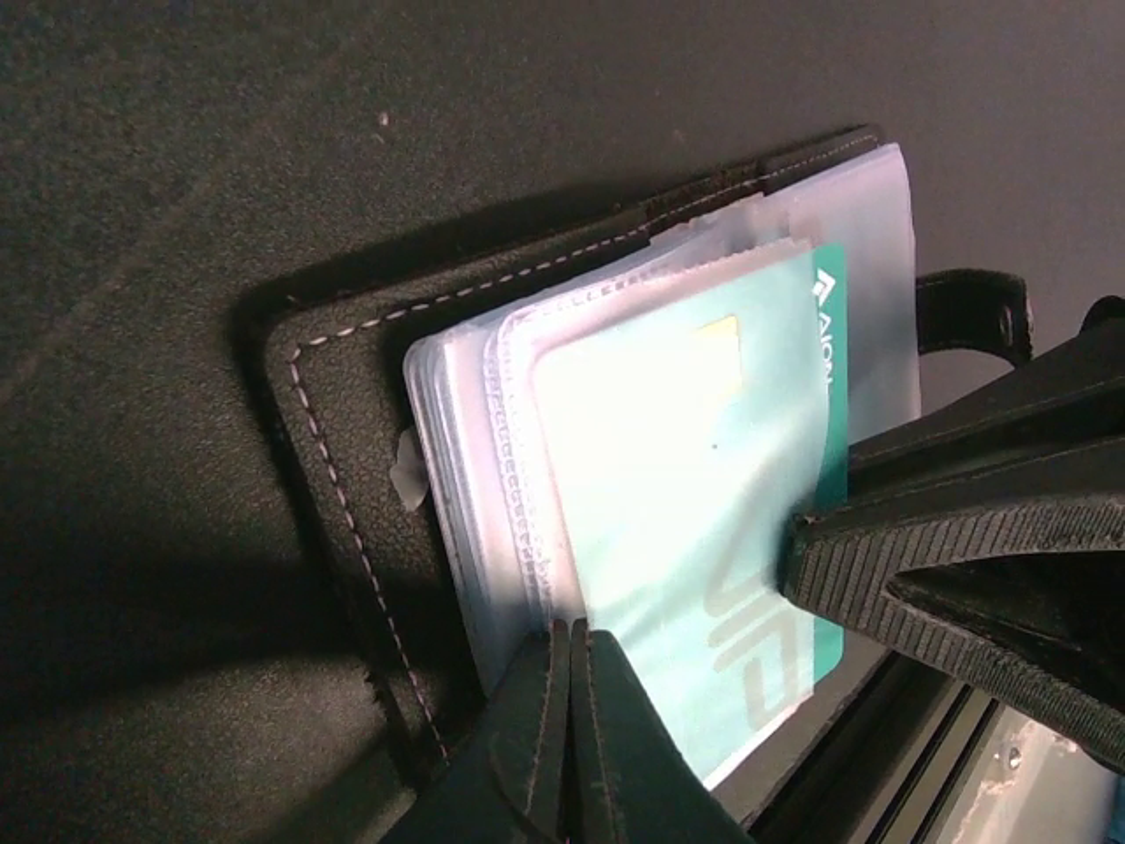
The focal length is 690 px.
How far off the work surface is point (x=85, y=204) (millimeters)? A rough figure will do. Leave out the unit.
0
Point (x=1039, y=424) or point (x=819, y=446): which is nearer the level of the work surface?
point (x=819, y=446)
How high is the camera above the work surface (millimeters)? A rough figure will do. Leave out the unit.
75
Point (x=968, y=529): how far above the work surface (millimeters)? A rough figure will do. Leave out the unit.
44
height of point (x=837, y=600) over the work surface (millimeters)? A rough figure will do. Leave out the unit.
26
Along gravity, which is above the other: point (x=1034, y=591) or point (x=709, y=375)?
point (x=1034, y=591)
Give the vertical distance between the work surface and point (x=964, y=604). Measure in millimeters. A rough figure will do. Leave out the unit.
40
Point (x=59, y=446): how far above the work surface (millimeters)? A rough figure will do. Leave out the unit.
0
